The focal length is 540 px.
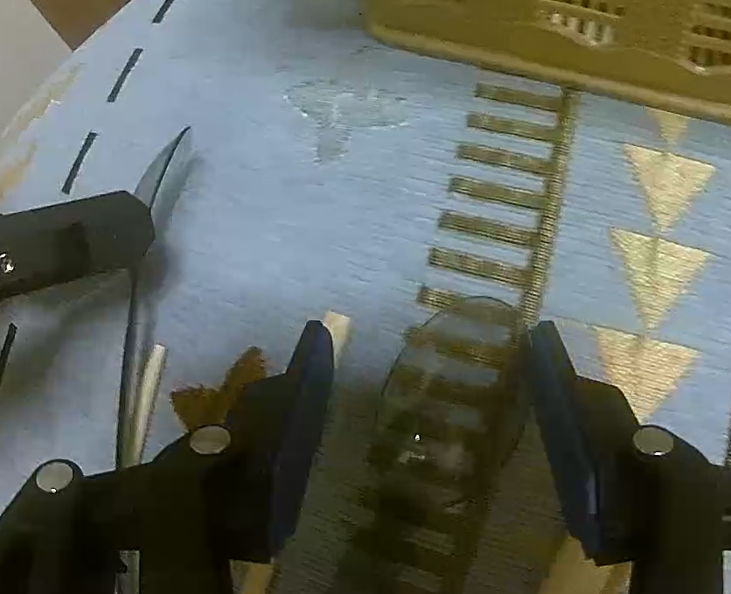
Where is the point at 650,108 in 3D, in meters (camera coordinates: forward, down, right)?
(0.134, -0.053, 0.082)

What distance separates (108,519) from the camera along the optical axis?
2.69 inches

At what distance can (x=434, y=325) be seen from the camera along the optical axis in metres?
0.135

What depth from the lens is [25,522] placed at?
61mm

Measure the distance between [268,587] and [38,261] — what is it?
0.098 meters

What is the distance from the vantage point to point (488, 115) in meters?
0.146

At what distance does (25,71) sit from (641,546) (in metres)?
0.772

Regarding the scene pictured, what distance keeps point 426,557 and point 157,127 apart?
6.37 inches

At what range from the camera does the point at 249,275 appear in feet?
0.498

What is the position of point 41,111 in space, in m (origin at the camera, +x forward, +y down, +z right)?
(0.202, -0.076, -0.150)

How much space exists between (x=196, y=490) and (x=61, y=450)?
115 mm

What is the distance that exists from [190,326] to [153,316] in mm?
14

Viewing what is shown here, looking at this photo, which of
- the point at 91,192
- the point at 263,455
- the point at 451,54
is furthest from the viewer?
the point at 91,192

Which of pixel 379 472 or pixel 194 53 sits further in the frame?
pixel 194 53

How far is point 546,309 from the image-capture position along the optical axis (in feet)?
0.422

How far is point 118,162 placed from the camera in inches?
7.01

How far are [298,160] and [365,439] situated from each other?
0.083 meters

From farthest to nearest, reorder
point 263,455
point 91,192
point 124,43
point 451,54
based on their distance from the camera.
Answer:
point 124,43 > point 91,192 > point 451,54 > point 263,455

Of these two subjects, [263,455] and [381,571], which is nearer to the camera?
[263,455]

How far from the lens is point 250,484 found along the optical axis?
0.075 m

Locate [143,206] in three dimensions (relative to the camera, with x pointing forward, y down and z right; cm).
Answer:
(12.6, -2.1, -5.6)

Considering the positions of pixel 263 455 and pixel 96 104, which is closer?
pixel 263 455

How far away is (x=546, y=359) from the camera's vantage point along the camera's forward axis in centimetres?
10.6
